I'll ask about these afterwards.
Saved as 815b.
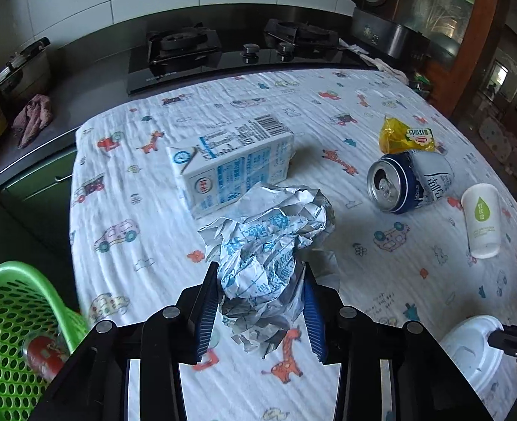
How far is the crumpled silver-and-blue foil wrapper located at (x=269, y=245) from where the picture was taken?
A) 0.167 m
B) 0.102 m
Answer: B
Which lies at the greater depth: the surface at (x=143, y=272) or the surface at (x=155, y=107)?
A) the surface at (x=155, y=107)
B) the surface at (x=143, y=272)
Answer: A
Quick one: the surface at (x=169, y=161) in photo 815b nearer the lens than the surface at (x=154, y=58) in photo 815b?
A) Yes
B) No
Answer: A
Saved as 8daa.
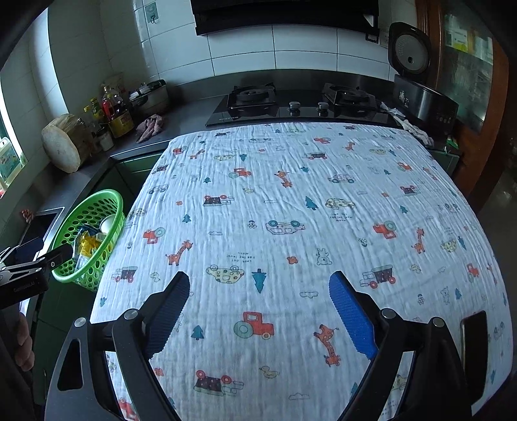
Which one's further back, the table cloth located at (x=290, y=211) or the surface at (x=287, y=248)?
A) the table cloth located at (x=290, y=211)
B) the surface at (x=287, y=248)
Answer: A
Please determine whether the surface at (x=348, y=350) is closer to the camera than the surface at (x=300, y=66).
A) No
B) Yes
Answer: B
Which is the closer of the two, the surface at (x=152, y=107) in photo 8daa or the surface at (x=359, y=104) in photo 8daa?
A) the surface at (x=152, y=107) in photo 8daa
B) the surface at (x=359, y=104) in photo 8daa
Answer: B
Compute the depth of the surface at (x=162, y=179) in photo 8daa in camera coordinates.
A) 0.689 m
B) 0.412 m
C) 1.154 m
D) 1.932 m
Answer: B
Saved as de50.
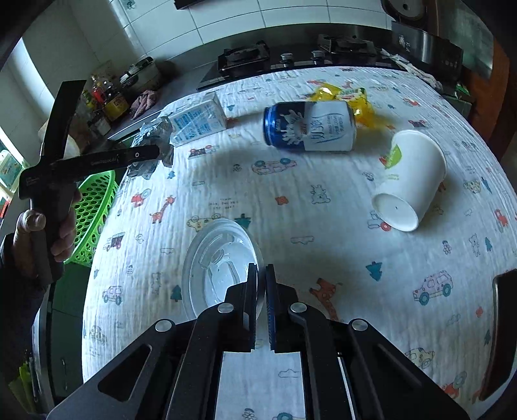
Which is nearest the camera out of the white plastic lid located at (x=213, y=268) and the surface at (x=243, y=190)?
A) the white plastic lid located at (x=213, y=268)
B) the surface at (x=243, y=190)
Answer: A
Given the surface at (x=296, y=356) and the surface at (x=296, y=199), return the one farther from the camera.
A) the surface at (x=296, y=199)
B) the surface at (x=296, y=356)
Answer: A
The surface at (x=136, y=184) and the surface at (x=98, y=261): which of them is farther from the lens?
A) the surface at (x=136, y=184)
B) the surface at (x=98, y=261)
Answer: A
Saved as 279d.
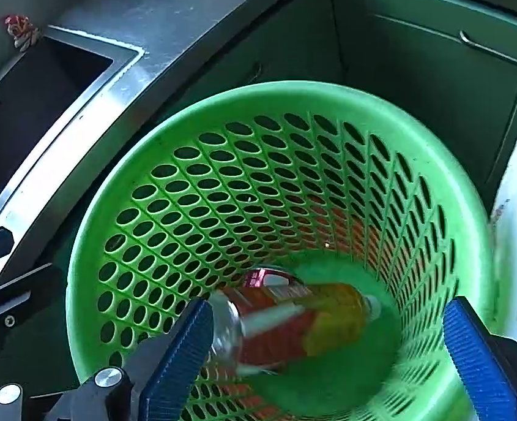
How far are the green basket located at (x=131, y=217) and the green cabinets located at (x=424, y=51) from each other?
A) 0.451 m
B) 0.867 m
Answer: A
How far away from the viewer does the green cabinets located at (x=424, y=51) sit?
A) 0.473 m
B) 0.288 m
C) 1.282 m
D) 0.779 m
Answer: A
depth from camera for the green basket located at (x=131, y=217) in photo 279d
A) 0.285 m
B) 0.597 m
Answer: A
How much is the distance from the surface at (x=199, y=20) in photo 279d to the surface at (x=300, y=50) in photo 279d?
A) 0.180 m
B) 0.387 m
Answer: A
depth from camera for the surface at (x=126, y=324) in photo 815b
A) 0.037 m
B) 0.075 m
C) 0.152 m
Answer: C
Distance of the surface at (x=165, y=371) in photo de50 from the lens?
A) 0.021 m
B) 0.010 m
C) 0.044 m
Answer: C
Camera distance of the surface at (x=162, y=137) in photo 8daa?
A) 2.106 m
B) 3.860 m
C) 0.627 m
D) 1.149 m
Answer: C
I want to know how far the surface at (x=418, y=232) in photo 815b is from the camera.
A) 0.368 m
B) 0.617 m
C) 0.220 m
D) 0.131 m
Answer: C
